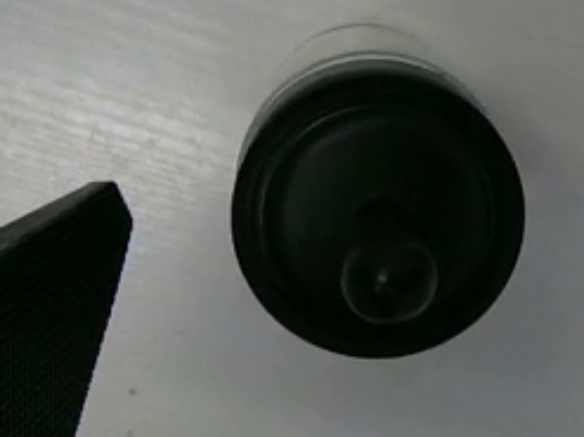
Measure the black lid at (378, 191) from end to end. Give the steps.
Real size ≈ 6.1 cm
Edges: (378, 64), (378, 355)
Size in pixels = 355 − 64 = 291 px
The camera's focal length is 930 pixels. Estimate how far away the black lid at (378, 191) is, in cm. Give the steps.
Distance from the camera = focal length × real size / size in pixels = 930 × 6.1 / 291 = 19.5 cm
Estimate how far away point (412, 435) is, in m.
0.314
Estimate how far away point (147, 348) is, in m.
0.302
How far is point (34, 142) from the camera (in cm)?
28.9
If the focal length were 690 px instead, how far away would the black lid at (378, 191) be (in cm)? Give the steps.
Distance from the camera = focal length × real size / size in pixels = 690 × 6.1 / 291 = 14.5 cm
